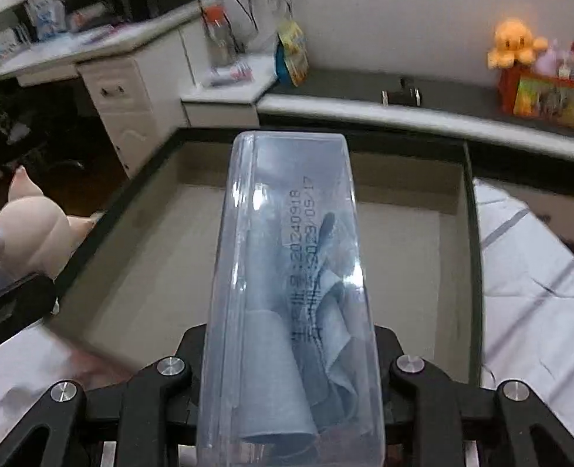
Kindly provide the distance between the spot at (x=143, y=309) and the spot at (x=178, y=261). Report lengths in cm.
They're about 5.1 centimetres apart.
how far is the spot at (x=30, y=13) from the spot at (x=169, y=29) in real life
Report lengths in cm.
About 149.6 centimetres.
More than 4 centimetres between the camera and the spot at (x=351, y=281)? Answer yes or no.
yes
Is the spot at (x=178, y=261) out past 12 centimetres from the camera? Answer yes or no.
yes
Is it the case that the spot at (x=143, y=309) is closer to the camera than the spot at (x=169, y=29)? Answer yes or no.
yes
Does the spot at (x=16, y=360) lie farther from the camera than the spot at (x=120, y=80)? Answer yes or no.
no
If I drew a straight line from the spot at (x=351, y=281) to the spot at (x=120, y=80), how long would it be in cm?
Looks like 122.4 centimetres.
